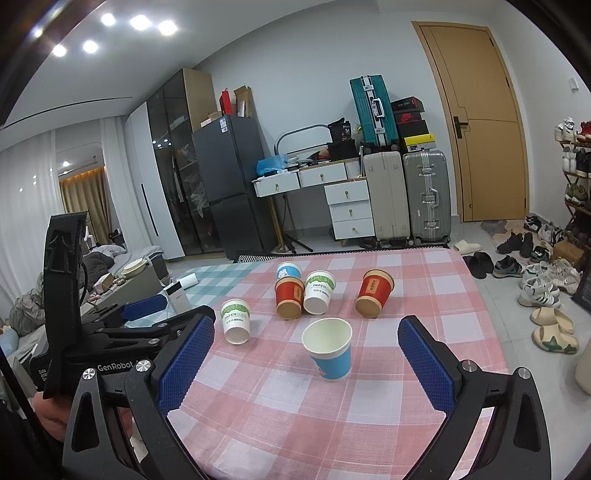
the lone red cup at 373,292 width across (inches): 2.4
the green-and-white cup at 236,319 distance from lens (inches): 17.3
